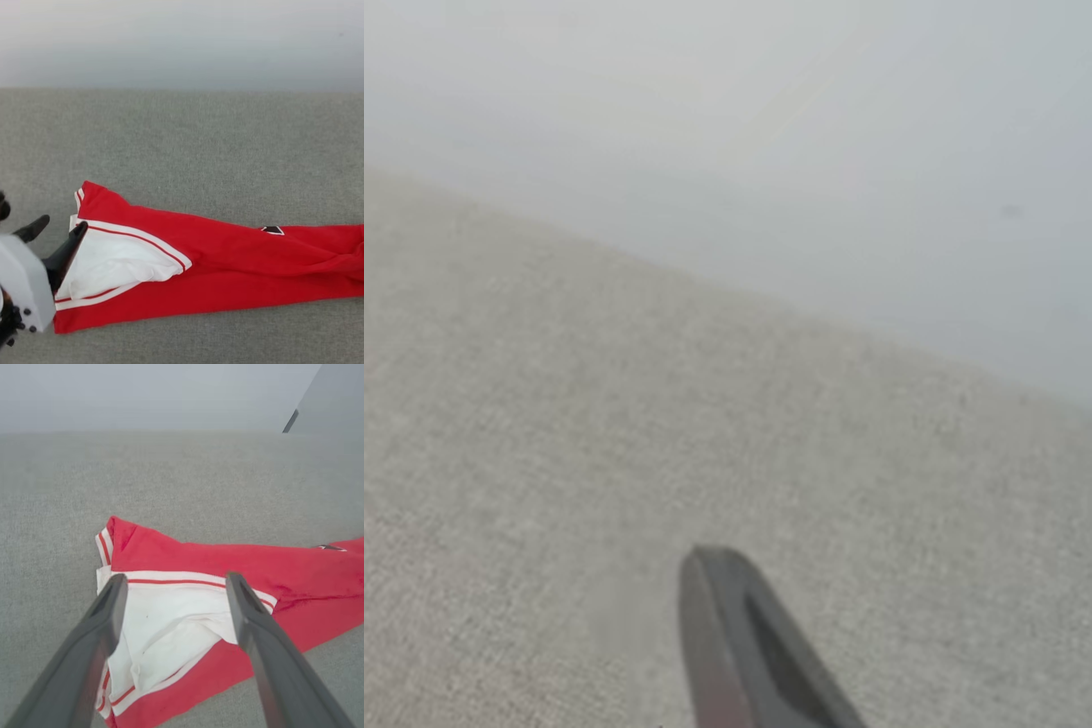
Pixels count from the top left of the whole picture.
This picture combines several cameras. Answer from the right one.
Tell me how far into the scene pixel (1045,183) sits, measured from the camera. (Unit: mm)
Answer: Roughly 589 millimetres.
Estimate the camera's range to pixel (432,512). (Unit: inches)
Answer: Depth: 11.7 inches.
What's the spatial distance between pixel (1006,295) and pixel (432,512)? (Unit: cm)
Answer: Just about 40.9 centimetres.
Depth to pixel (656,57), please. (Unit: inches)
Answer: 23.7 inches from the camera.
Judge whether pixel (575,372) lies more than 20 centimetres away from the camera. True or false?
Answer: True
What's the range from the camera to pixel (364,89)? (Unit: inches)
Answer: Maybe 26.3 inches.
